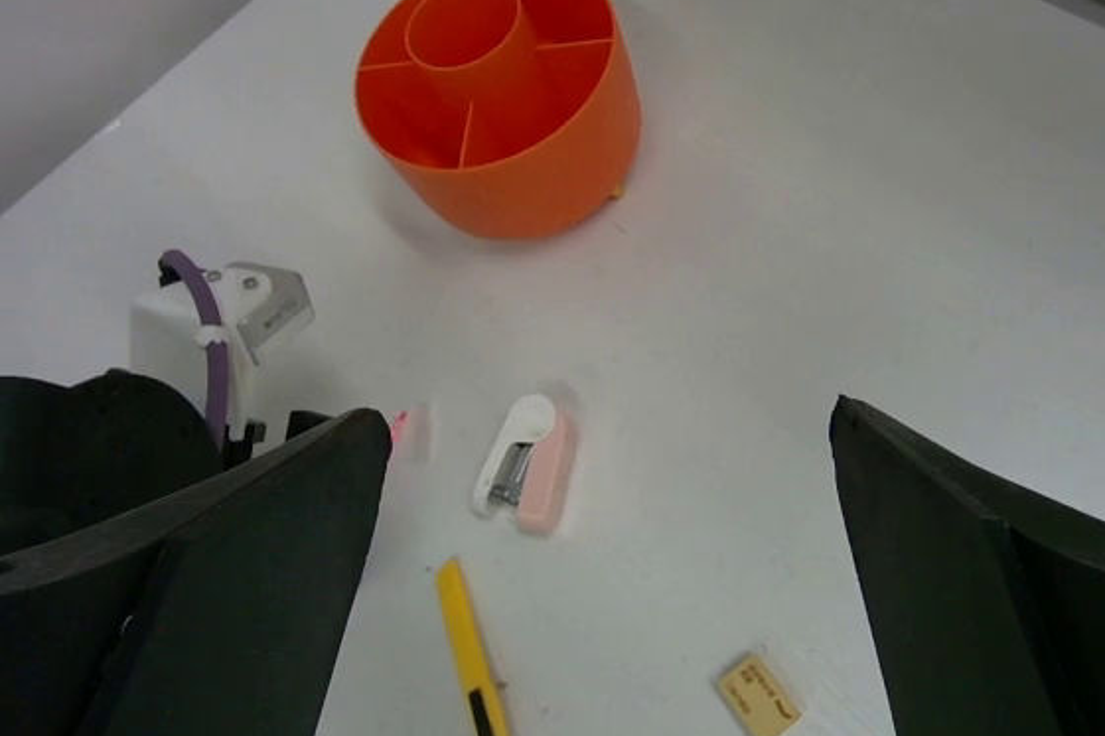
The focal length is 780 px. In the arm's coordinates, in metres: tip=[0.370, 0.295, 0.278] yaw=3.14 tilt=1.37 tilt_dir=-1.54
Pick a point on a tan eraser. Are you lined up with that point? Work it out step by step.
Tan eraser: at (752, 691)
Where the gripper would land, going straight down: (733, 607)
Error right in the picture ≈ 0.007 m
Error up in the picture ≈ -0.036 m
Picture right, in the arm's axes = (cos(yaw), sin(yaw)) = (cos(3.14), sin(3.14)) = (-1.000, 0.002)
Picture up, in the arm's axes = (-sin(yaw), cos(yaw)) = (-0.002, -1.000)
Move = error right × picture right + error up × picture up = 0.007 × (-1.000, 0.002) + (-0.036) × (-0.002, -1.000) = (-0.007, 0.036) m
Target = tip + move = (0.370, 0.295) + (-0.007, 0.036) = (0.363, 0.331) m
Distance to move = √((-0.007)² + 0.036²) = 0.037 m
Lined up (within 0.02 m)? 0.037 ≥ 0.02, so no
